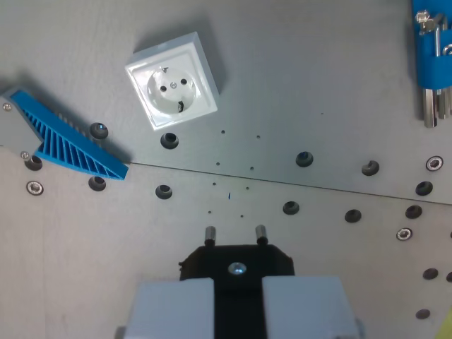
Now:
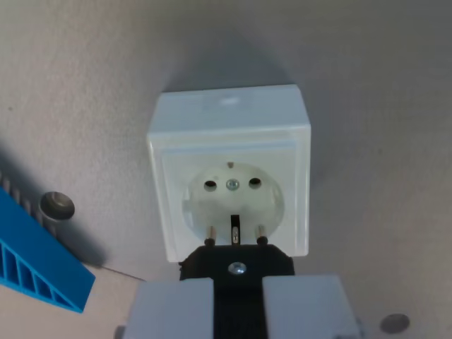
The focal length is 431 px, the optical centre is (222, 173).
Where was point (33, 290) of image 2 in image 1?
[96, 171]
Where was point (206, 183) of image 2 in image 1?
[161, 88]
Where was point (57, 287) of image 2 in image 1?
[109, 168]
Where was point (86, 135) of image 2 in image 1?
[103, 86]
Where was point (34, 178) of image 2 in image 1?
[84, 117]
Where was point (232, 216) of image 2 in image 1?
[178, 102]
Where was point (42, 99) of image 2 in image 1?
[78, 73]
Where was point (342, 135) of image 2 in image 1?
[227, 52]
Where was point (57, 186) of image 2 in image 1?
[96, 119]
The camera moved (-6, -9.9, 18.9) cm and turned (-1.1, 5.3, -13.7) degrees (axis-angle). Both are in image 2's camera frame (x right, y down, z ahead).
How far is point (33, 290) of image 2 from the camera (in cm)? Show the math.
In image 1: (96, 171)
Lens distortion: small
Corrected for the turn = (96, 171) rotated by (1.1, -5.3, 13.7) degrees = (57, 127)
Parallax in y = 127 - 290 = -163 px
Pixels from centre = 127 - 173 = -46 px
Depth = (focal length · move down - pixels from centre · move ahead) / parallax = (431 · (-9.9) - (-46) · 18.9) / (-163) = (-4266.9 - (-869.4)) / (-163) = -3397.5 / (-163) = 20.8 cm
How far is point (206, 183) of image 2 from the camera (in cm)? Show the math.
In image 1: (161, 88)
Lens distortion: small
Corrected for the turn = (161, 88) rotated by (1.1, -5.3, 13.7) degrees = (143, 61)
Parallax in y = 61 - 183 = -122 px
Pixels from centre = 61 - 173 = -112 px
Depth = (focal length · move down - pixels from centre · move ahead) / parallax = (431 · (-9.9) - (-112) · 18.9) / (-122) = (-4266.9 - (-2116.8)) / (-122) = -2150.1 / (-122) = 17.6 cm
